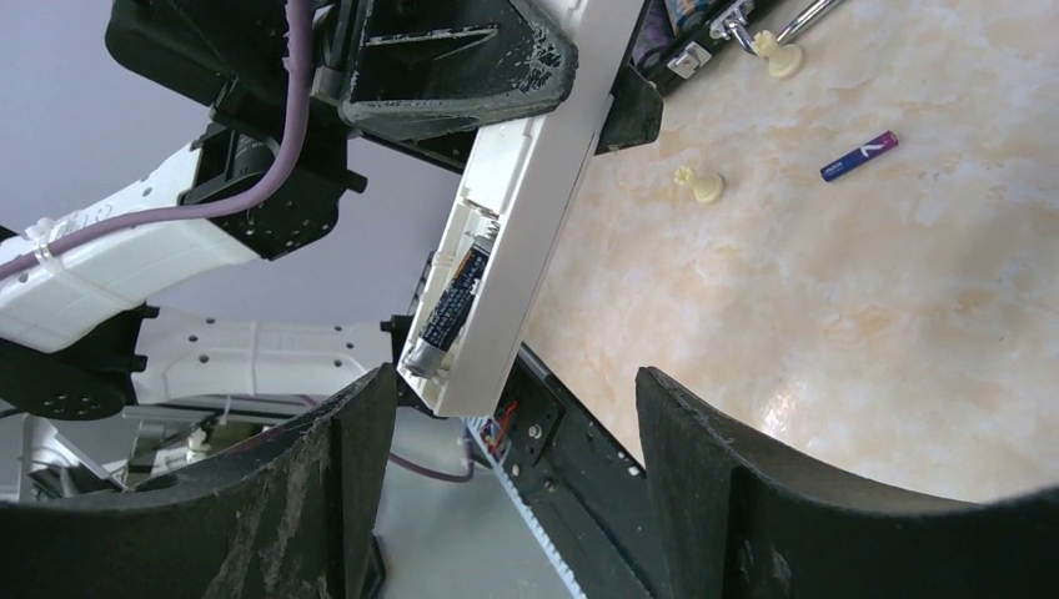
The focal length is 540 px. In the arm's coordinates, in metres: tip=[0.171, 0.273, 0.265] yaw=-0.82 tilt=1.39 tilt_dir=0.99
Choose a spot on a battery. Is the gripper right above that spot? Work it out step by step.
Battery: at (452, 306)
Going straight down, the gripper lands at: (893, 451)
Gap right in the image ≈ -0.004 m
Gap up in the image ≈ 0.018 m
Image right, in the arm's axes = (cos(yaw), sin(yaw)) = (cos(-0.82), sin(-0.82)) = (0.682, -0.731)
Image up, in the arm's axes = (-sin(yaw), cos(yaw)) = (0.731, 0.682)
Move = gap right × image right + gap up × image up = -0.004 × (0.682, -0.731) + 0.018 × (0.731, 0.682) = (0.010, 0.015) m
Goal = tip + move = (0.171, 0.273) + (0.010, 0.015) = (0.181, 0.288) m
Length of the move = √(0.010² + 0.015²) = 0.018 m
Lined up (within 0.02 m)? 0.018 < 0.02, so yes
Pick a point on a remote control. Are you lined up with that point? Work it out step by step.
Remote control: at (548, 139)
Going straight down, the gripper lands at: (893, 451)
Gap right in the image ≈ 0.033 m, after correcting for the viewing angle (in raw pixels, the point is left of the landing spot)
Gap up in the image ≈ 0.053 m
Image right, in the arm's axes = (cos(yaw), sin(yaw)) = (cos(-0.82), sin(-0.82)) = (0.682, -0.731)
Image up, in the arm's axes = (-sin(yaw), cos(yaw)) = (0.731, 0.682)
Move = gap right × image right + gap up × image up = 0.033 × (0.682, -0.731) + 0.053 × (0.731, 0.682) = (0.061, 0.012) m
Goal = tip + move = (0.171, 0.273) + (0.061, 0.012) = (0.232, 0.285) m
Length of the move = √(0.061² + 0.012²) = 0.062 m
Lined up (within 0.02 m)? 0.062 ≥ 0.02, so no
